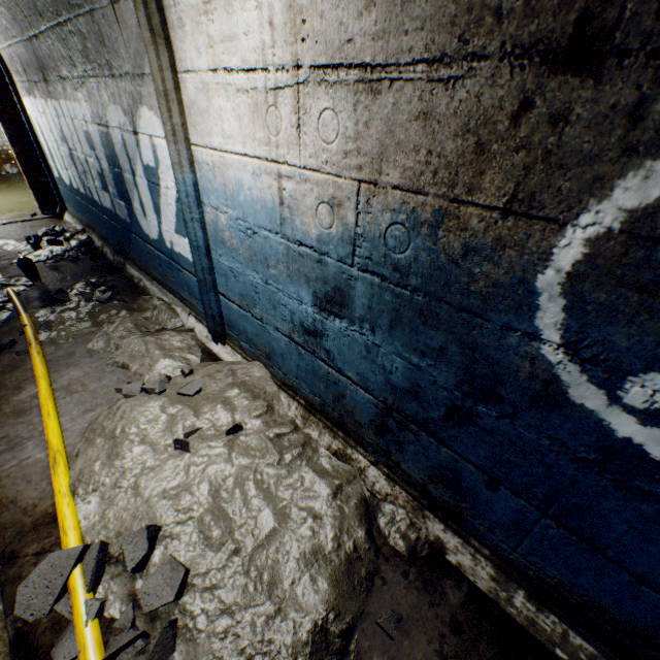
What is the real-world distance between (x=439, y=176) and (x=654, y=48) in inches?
18.7

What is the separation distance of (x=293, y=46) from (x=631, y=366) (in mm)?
1475

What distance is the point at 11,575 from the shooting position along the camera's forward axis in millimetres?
1518

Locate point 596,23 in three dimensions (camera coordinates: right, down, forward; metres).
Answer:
(0.54, -0.62, 0.66)

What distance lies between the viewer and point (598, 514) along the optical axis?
106 cm

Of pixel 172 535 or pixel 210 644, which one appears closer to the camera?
pixel 210 644

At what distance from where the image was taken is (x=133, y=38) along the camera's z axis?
1929 mm

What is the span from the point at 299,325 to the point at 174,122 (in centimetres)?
138

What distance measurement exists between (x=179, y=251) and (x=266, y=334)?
1.18 meters

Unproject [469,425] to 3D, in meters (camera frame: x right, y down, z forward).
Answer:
(0.55, 0.37, 1.30)

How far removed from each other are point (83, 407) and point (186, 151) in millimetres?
1882

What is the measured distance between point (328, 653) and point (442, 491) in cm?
79

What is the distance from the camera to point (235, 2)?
128 cm

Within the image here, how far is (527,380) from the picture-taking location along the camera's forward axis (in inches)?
41.6

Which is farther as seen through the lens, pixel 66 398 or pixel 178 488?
pixel 66 398

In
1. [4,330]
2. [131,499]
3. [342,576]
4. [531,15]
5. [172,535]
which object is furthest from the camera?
[4,330]

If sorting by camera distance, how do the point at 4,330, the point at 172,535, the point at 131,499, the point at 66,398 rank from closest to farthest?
the point at 172,535 < the point at 131,499 < the point at 66,398 < the point at 4,330

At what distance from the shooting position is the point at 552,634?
1.34 meters

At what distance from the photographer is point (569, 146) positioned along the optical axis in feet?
2.51

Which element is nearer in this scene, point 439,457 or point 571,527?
point 571,527

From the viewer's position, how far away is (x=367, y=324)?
1.48m

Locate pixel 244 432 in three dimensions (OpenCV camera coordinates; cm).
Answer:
(-54, 65, 211)

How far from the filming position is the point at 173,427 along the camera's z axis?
2098 mm
